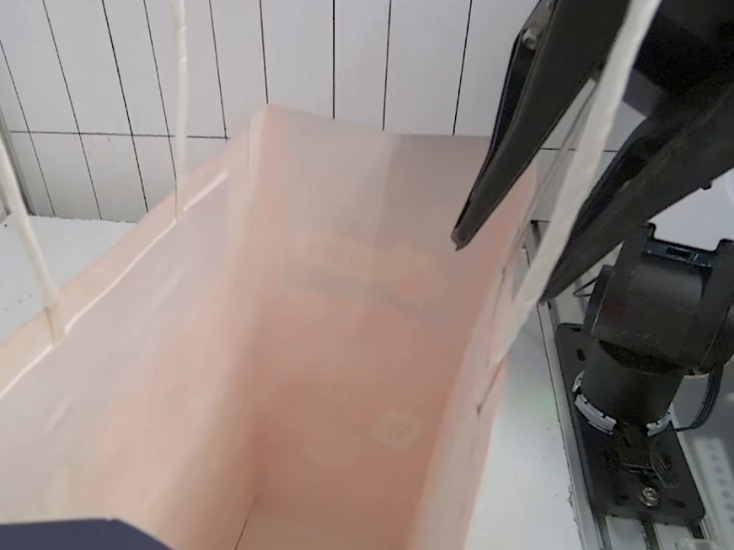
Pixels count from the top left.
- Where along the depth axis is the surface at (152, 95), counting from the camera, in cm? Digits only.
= 69.3
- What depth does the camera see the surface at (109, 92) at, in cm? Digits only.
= 69.2
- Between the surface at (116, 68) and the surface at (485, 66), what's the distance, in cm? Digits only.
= 42.5
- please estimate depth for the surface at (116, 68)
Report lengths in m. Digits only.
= 0.677
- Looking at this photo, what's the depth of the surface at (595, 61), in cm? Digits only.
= 17.2
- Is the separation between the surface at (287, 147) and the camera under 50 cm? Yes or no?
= yes
